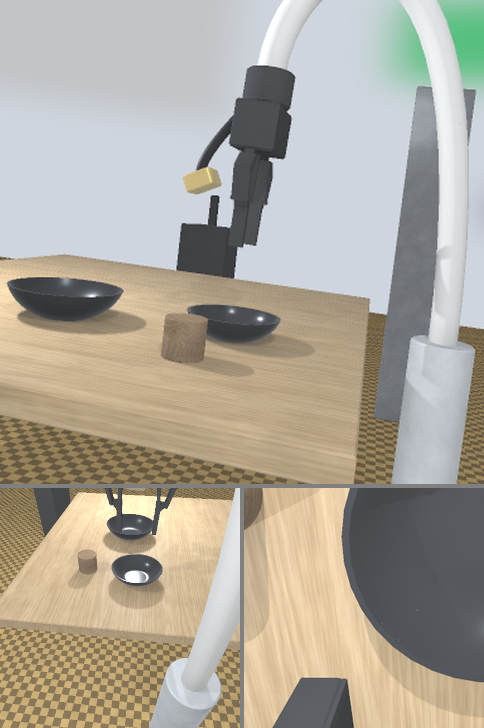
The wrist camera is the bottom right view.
**How far does point (273, 564) lie from the point of view of this shot (m)? Digits only.**
0.225

**depth from camera for point (356, 637)
(Unit: m) Digits only.**
0.235

**Can you estimate how far point (339, 596) is from point (377, 723) (m)? Digits only.**
0.087

**Guess how far point (284, 637) is from the lens. (Unit: m) Digits only.**
0.244

**So how far is point (350, 666) from point (356, 637) (m)? Digits only.**
0.020

**How far does point (350, 666) lie from the point of view of this shot (m)? Digits only.**
0.245

